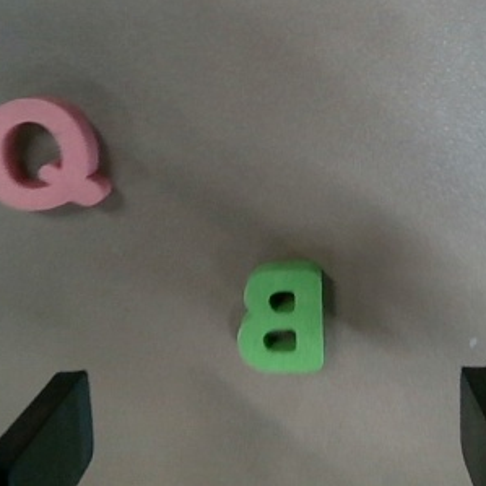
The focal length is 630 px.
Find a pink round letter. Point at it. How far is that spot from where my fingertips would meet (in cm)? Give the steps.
Where the fingertips would meet: at (276, 381), depth ≈ 16.4 cm
Pink round letter: at (70, 181), depth ≈ 17.6 cm
Forward = object depth − fingertip depth = 17.6 − 16.4 = 1.2 cm
Right of the fingertips ≈ -5.8 cm
Down from the fingertips ≈ -5.2 cm
Distance = √(forward² + right² + down²) = √(1.2² + (-5.8)² + (-5.2)²) = 7.9 cm
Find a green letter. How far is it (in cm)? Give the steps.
Pixel: (283, 327)
Edge pixels: (280, 262), (280, 371)
Size in pixels = 371 − 262 = 109 px
Physical size ≈ 3.2 cm
Distance = focal length × physical size / size in pixels = 630 × 3.2 / 109 = 18.5 cm
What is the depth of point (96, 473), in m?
0.196
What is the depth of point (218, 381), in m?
0.191
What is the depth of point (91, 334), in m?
0.190
